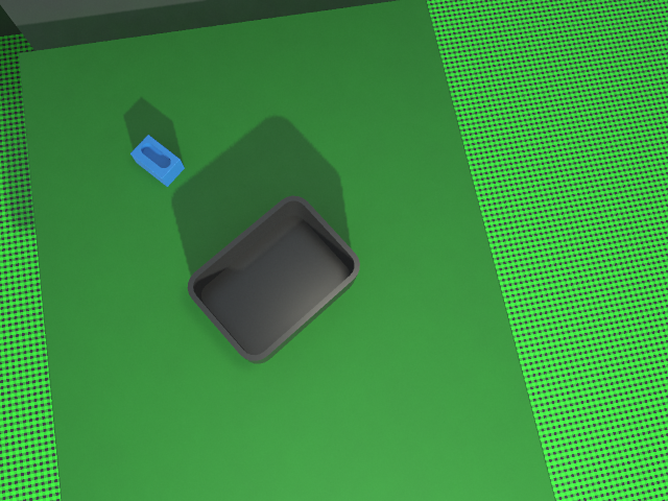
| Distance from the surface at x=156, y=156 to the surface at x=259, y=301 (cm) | 26.6 |
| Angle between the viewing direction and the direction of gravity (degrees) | 14 |
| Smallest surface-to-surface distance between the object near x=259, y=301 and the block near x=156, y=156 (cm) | 14.8 |
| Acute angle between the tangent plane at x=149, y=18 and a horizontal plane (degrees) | 90 |
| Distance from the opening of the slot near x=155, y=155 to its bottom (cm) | 1.3 |
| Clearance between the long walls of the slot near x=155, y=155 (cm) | 2.0 |
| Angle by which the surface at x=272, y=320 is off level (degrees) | 0 |
